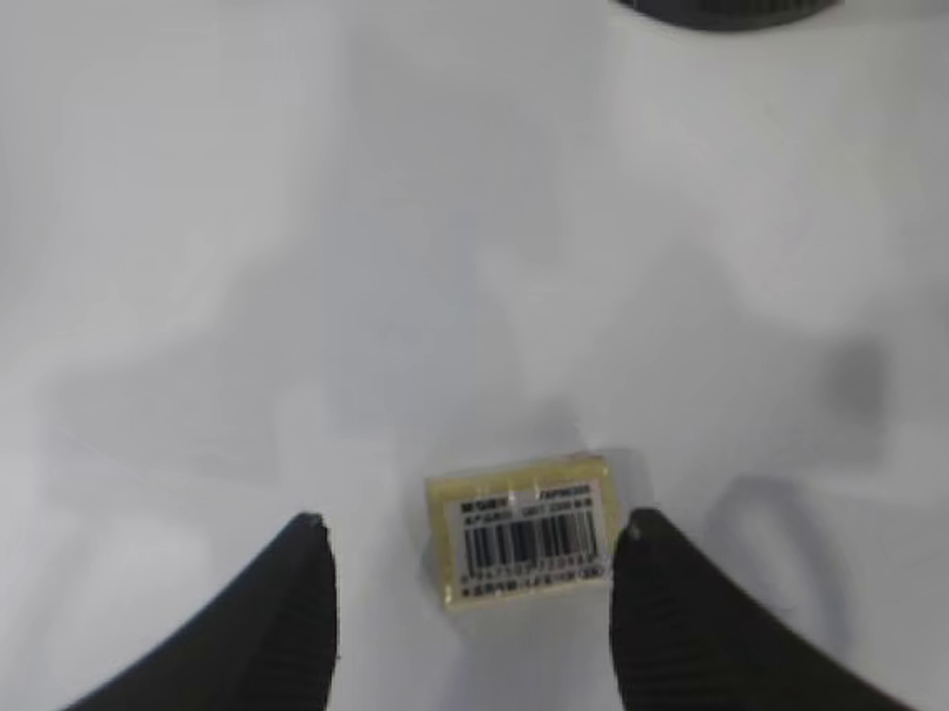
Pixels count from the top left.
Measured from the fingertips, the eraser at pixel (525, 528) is 0.9 inches away.
